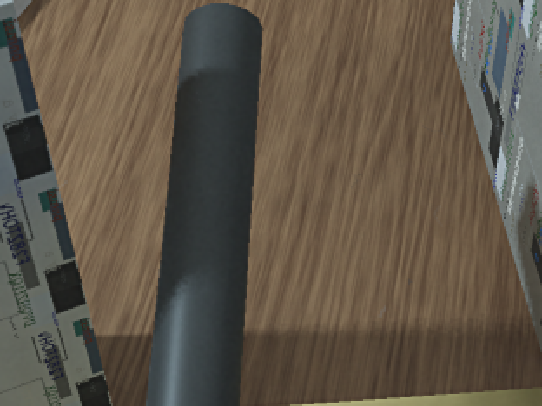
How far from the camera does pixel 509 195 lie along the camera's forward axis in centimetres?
43.4

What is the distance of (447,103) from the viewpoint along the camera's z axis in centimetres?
48.7

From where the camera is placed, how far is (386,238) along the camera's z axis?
1.463 ft

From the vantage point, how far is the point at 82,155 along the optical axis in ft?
1.56

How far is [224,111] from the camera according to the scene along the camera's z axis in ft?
1.06

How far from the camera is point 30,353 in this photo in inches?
13.98

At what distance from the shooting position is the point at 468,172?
18.28 inches
